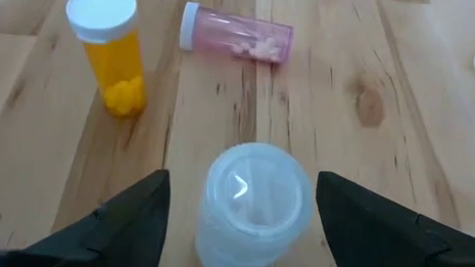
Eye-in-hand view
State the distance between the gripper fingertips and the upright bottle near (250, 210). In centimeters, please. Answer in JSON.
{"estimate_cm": 1.3}

